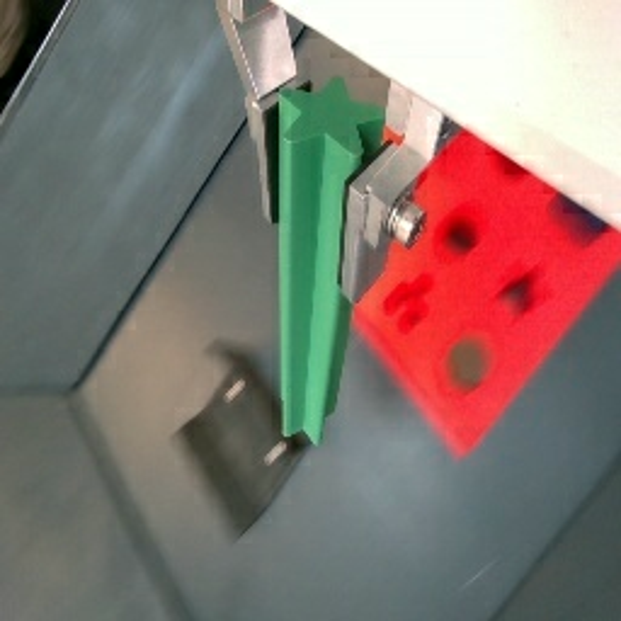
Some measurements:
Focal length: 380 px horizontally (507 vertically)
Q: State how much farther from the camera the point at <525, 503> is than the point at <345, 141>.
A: 23.6 cm
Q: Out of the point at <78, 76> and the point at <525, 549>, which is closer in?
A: the point at <525, 549>
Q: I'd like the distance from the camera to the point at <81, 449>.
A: 51.0 cm
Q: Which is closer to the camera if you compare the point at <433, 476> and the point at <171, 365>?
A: the point at <433, 476>
